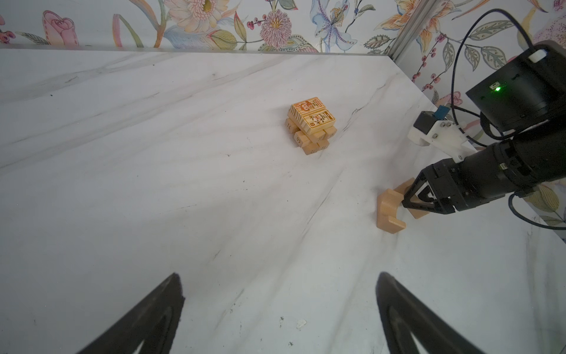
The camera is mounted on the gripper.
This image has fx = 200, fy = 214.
the tower at (x=312, y=125) in-plane TCP correction:
6 centimetres to the right / 0 centimetres up
the tower at (x=312, y=125) forward offset from fingertips along the gripper's pointing direction:
27 centimetres
